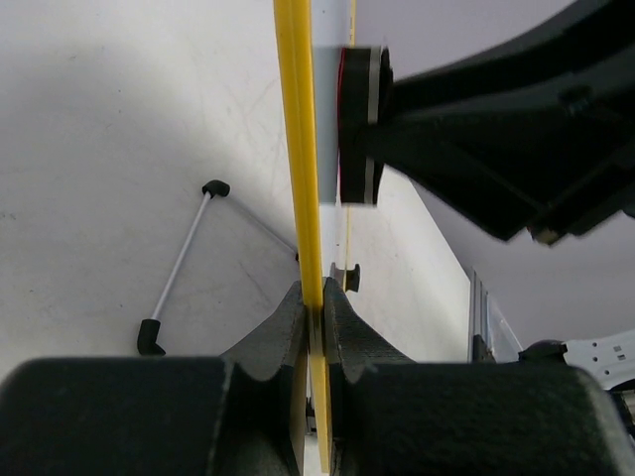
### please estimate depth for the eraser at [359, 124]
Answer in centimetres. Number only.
16.0

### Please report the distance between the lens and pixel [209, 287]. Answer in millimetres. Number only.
282

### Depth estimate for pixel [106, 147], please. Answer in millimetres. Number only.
260

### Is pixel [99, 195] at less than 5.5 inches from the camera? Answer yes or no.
no

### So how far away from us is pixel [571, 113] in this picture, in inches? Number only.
5.2

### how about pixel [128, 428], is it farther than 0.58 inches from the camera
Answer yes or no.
yes

